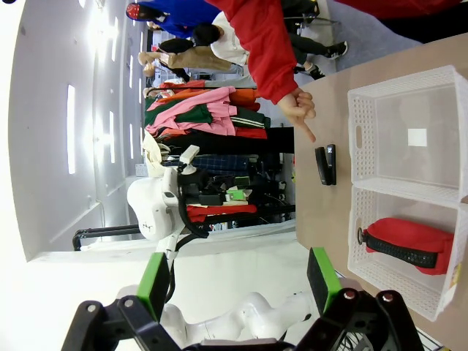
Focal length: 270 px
Do you know how wide the stapler at pixel <326, 165> is?

2.3 inches

What's the distance to the stapler at pixel <326, 165> from the camera position?

29.1 inches

